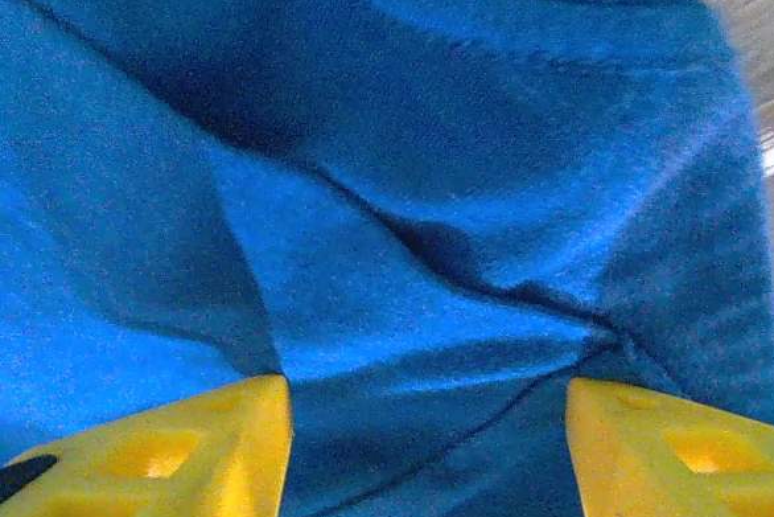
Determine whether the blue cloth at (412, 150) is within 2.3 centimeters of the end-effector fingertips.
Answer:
No
